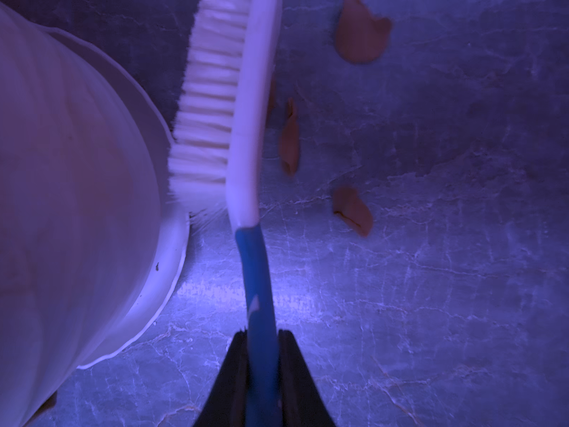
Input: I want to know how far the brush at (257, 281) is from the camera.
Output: Approximately 7.5 cm
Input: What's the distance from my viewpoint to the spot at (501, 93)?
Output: Approximately 17.9 cm
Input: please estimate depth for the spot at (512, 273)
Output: Approximately 19.5 cm
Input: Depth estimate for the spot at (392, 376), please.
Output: Approximately 19.8 cm
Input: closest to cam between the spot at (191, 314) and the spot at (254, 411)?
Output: The spot at (254, 411)
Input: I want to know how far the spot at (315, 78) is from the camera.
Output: Approximately 16.9 cm
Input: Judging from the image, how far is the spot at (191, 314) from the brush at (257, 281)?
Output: Approximately 13.5 cm
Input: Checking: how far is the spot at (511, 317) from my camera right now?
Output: Approximately 19.9 cm
